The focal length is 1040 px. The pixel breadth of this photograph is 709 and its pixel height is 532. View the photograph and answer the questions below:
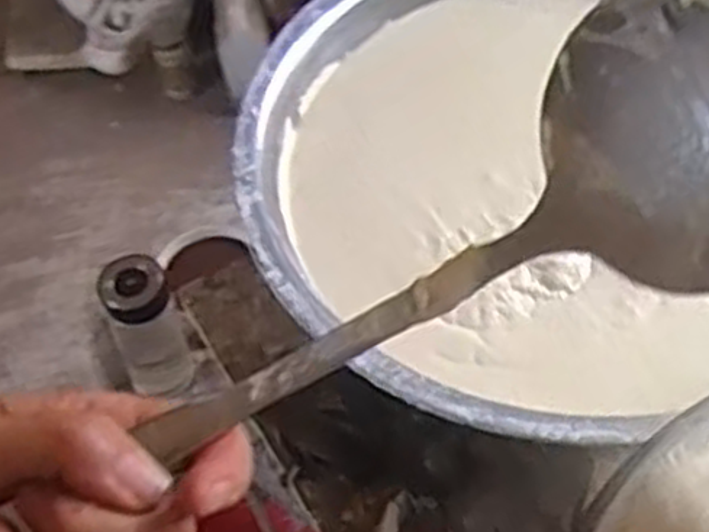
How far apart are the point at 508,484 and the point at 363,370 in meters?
0.16

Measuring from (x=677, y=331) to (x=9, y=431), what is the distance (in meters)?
0.57

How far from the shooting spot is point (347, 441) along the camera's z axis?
2.732 ft

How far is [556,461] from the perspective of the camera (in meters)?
0.76

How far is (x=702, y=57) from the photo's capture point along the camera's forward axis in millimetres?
321

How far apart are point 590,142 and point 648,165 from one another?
0.067ft

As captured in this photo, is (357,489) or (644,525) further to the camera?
(357,489)

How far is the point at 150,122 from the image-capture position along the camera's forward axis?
1759 millimetres

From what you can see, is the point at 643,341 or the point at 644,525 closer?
the point at 644,525

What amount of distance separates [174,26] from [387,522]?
1.18 metres

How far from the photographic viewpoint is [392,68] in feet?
3.04

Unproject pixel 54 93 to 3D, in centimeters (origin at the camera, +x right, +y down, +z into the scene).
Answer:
(-49.7, -28.4, 177.7)

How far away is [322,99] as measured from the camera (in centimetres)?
90.4

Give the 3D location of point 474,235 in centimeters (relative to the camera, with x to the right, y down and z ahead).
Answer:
(9.5, -2.3, 81.2)

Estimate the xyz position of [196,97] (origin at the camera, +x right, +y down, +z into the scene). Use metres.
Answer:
(-0.265, -0.282, 1.795)

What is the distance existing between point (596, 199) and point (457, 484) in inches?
18.47

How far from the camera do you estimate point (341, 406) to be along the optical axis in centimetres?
84.8

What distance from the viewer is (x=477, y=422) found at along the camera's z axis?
26.54 inches

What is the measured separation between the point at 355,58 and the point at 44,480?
70.0 centimetres

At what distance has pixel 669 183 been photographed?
337 millimetres
